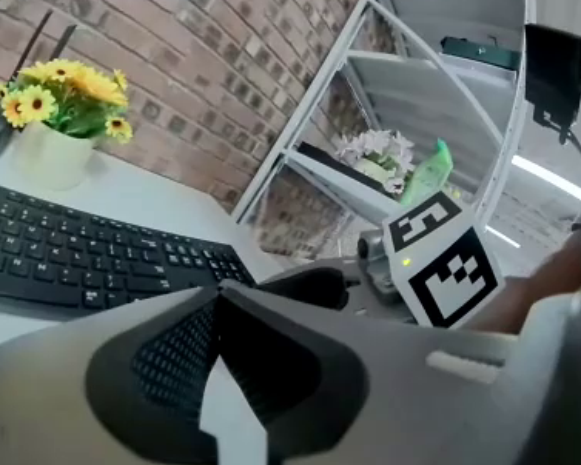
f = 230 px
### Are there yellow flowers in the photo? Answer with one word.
Yes

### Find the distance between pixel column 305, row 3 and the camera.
52.7 centimeters

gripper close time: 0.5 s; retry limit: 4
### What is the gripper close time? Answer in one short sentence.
The gripper close time is 0.5 s.

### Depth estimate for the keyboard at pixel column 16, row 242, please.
9.9 centimeters

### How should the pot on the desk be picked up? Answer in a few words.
Grip the pot gently, keep it upright

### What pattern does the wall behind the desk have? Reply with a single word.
Brick

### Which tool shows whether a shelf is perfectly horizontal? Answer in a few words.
A spirit level

